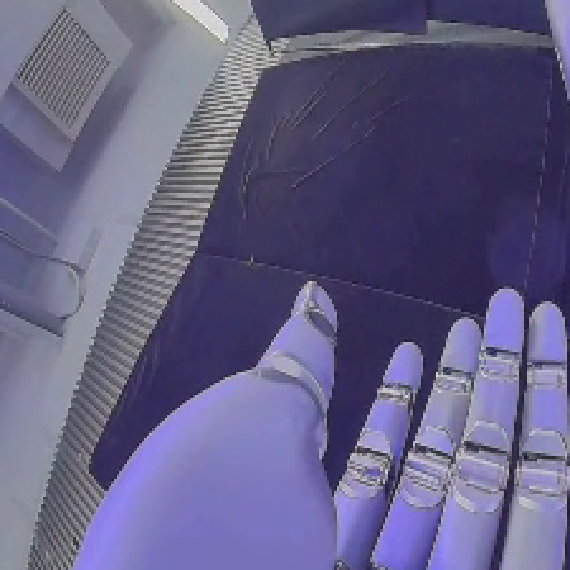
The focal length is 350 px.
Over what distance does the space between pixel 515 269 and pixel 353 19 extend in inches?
37.48

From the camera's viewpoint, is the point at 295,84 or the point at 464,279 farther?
the point at 295,84

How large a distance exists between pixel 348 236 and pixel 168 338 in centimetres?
61.2

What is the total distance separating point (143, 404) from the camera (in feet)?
3.335

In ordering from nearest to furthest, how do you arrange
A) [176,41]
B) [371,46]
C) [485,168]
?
[485,168]
[371,46]
[176,41]

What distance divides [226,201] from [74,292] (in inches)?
37.71

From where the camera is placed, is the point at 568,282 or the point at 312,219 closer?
the point at 568,282

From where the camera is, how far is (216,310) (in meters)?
1.006

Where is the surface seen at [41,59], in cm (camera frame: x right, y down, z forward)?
(-133.2, -108.3, 156.8)

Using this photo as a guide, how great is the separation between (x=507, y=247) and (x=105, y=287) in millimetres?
1509

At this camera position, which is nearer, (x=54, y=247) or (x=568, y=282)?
(x=568, y=282)

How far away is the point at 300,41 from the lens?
138.3 cm

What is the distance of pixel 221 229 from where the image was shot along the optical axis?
1139 millimetres

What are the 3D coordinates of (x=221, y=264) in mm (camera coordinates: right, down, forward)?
(-196, -53, 1070)

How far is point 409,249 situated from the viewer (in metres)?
0.783

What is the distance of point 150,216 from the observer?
1.430 meters

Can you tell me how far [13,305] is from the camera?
1.630 metres

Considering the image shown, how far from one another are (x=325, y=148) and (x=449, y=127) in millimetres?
367

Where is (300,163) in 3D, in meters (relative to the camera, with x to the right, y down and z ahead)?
(0.046, -0.306, 1.073)

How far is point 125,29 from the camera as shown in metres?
2.028

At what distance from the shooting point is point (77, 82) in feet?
5.802

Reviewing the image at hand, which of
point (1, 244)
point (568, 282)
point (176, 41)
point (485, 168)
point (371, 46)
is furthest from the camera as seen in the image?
point (176, 41)

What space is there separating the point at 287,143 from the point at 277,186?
15.0 centimetres
